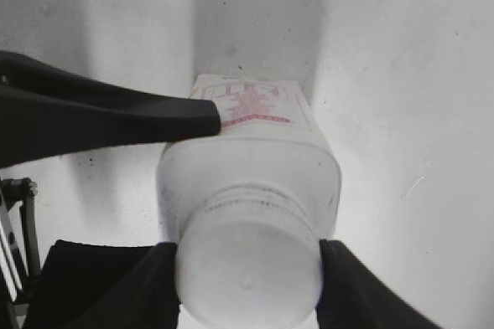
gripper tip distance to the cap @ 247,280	2 centimeters
